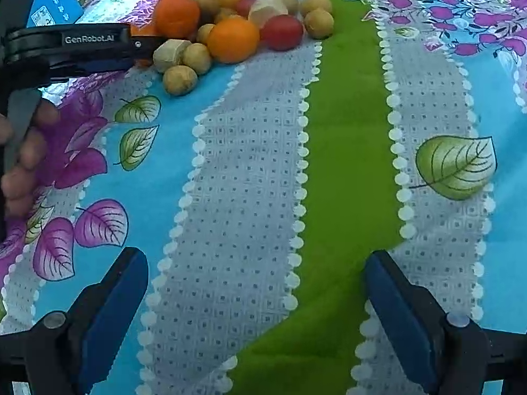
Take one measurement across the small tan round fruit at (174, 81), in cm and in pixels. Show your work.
Real size ≈ 2.5 cm
Endpoints: (163, 85), (196, 74)
Size in pixels = √((196 − 163)² + (85 − 74)²) = 35 px
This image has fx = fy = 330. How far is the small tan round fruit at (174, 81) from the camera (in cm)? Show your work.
Depth = focal length × real size ÷ size in pixels = 330 × 2.5 ÷ 35 = 23.6 cm
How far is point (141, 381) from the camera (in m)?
0.11
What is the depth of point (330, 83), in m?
0.19
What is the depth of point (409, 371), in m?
0.07
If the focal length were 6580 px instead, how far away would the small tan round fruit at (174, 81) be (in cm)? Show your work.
Depth = focal length × real size ÷ size in pixels = 6580 × 2.5 ÷ 35 = 470.0 cm
